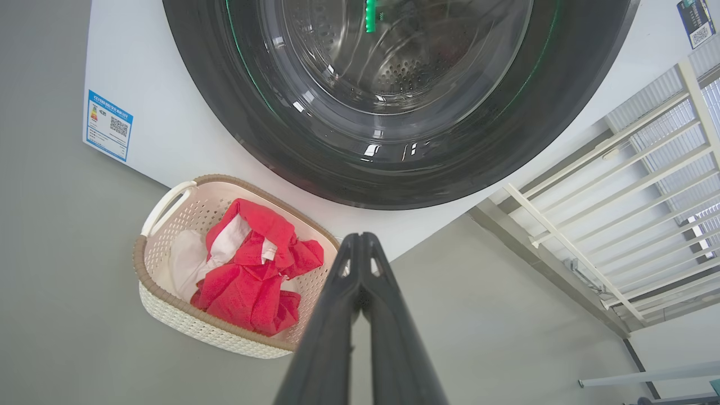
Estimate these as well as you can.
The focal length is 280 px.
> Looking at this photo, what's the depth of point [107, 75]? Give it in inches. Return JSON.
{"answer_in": 13.9}
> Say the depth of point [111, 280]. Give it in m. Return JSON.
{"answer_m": 0.363}
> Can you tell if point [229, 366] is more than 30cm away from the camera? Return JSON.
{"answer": true}
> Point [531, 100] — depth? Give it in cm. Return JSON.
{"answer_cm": 33.6}
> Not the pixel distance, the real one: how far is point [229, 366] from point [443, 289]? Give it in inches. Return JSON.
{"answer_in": 28.8}
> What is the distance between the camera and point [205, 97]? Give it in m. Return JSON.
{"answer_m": 0.348}
